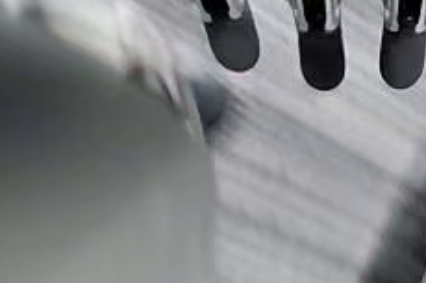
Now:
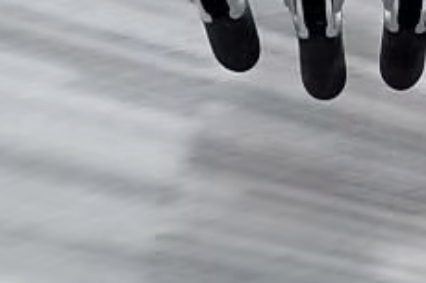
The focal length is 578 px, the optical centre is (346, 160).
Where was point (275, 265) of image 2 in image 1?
out of view
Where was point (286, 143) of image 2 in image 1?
out of view
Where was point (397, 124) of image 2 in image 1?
out of view
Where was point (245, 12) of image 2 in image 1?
on the gripper
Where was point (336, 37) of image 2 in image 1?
on the gripper
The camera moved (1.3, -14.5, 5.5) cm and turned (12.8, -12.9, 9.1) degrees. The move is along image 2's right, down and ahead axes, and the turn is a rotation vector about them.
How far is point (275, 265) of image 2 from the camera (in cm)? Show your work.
In image 1: out of view, so can't triangulate
Depth ~ 53.8 cm
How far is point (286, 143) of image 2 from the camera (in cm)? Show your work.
In image 1: out of view, so can't triangulate
Depth ~ 56.2 cm
